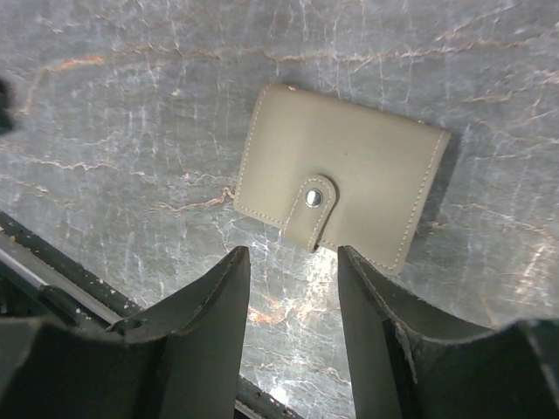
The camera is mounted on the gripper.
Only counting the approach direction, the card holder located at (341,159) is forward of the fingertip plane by 0.06 m.
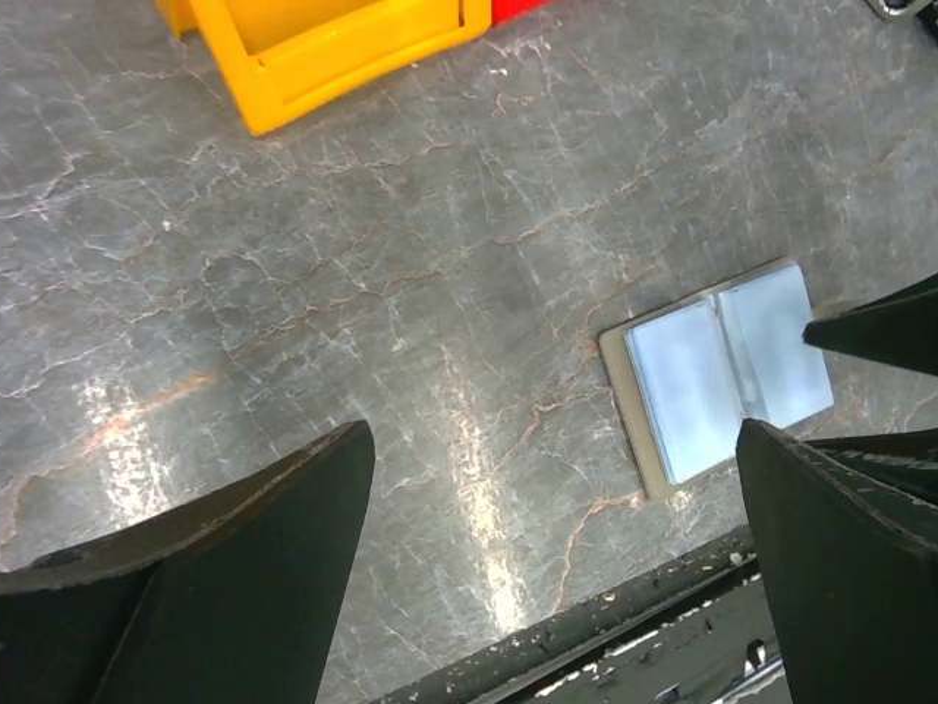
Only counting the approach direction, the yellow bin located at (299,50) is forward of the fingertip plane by 0.16 m.
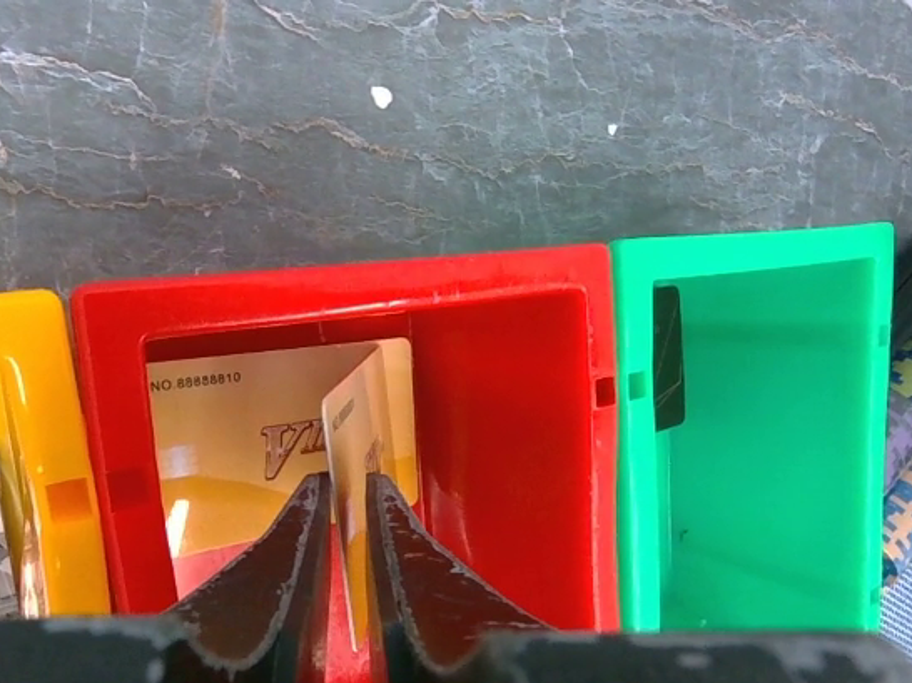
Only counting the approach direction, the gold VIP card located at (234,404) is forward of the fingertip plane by 0.05 m.
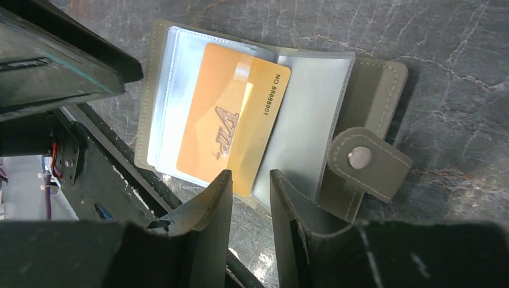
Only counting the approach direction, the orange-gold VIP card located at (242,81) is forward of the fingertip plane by 0.05 m.
